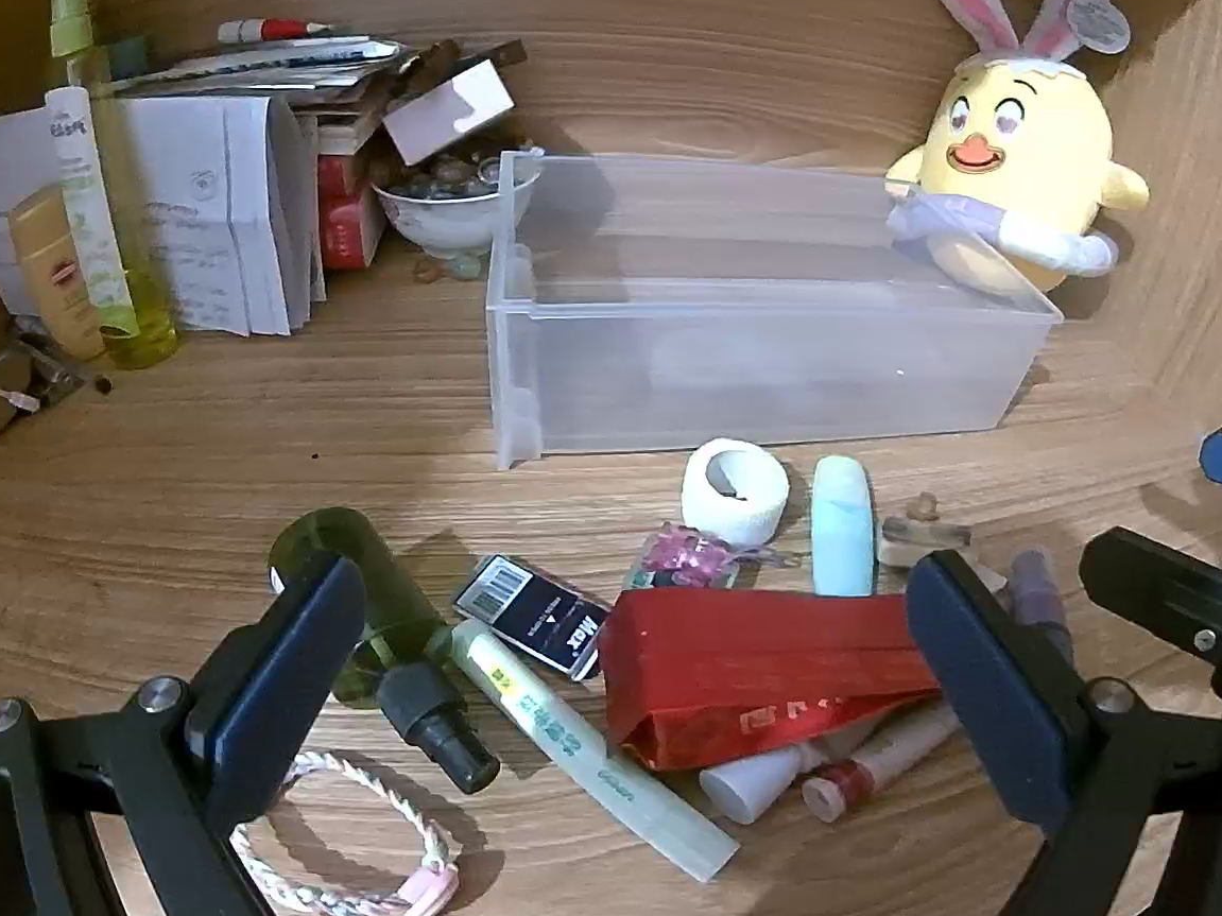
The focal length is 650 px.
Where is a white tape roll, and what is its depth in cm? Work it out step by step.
Position in the image: (733, 482)
Endpoints: (684, 475), (783, 508)
Apparent size = √((783 - 684)² + (508 - 475)²) = 104 px
Actual size ≈ 3.8 cm
Distance from the camera = focal length · actual size / apparent size = 650 · 3.8 / 104 = 23.8 cm
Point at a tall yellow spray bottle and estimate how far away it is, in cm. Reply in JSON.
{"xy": [96, 161], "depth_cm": 21.9}
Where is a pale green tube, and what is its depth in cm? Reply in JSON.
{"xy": [633, 793], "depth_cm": 14.7}
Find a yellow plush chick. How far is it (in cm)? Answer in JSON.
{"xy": [1021, 137], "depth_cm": 34.9}
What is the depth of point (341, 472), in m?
0.249
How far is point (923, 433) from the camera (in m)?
0.298
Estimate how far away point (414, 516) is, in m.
0.236
